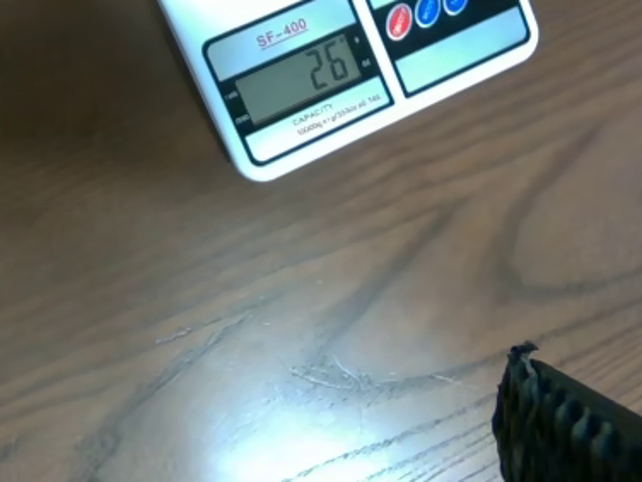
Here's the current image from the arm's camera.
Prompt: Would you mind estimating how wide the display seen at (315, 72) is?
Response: 0.7 in.

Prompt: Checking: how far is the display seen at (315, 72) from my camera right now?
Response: 9.1 in.

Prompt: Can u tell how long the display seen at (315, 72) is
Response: 2.0 in.

